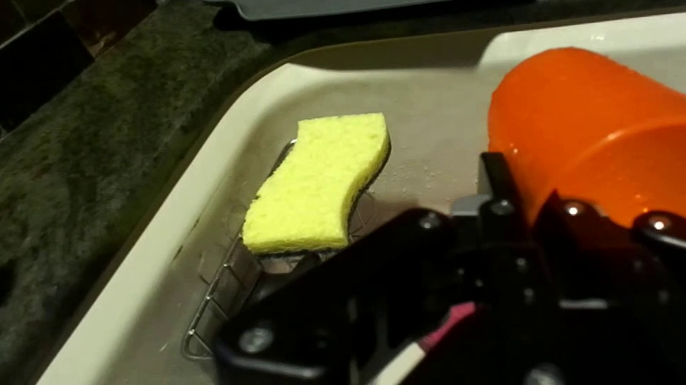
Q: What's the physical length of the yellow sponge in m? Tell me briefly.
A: 0.128 m end to end.
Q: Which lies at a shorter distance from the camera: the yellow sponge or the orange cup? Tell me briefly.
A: The orange cup is the nearer one.
